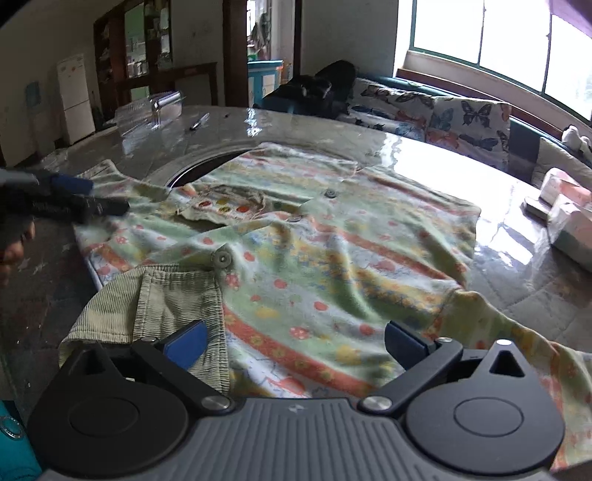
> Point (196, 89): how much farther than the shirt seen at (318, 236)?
224.3 cm
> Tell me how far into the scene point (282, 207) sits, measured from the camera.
27.8 cm
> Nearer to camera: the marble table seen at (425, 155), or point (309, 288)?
point (309, 288)
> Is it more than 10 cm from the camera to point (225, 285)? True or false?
true
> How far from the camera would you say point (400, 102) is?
152.7 cm
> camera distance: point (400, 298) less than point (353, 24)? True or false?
true
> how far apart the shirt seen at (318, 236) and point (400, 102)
176.8 cm
